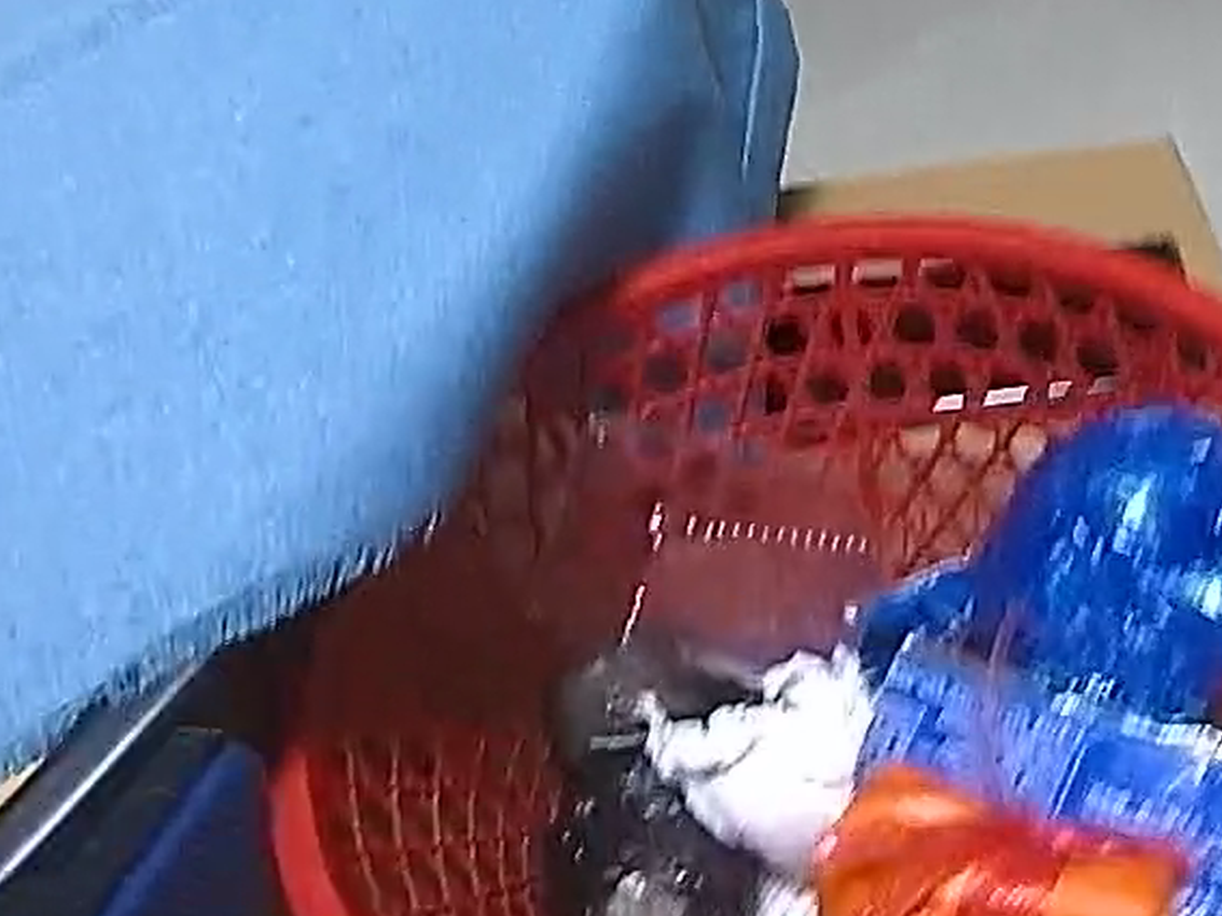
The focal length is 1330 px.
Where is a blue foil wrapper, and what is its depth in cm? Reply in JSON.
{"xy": [1128, 572], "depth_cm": 26.3}
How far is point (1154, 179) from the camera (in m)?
0.537
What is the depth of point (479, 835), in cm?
30.4
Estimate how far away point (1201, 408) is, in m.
0.308
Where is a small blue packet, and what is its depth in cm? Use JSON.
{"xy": [1091, 768], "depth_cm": 26.8}
